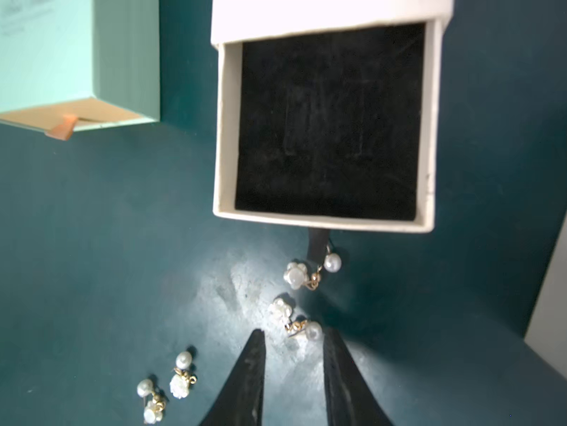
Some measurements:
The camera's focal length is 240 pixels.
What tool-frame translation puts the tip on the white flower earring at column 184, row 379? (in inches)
The fingertips need to go 2.3 inches left, 2.1 inches down and 0.7 inches forward.
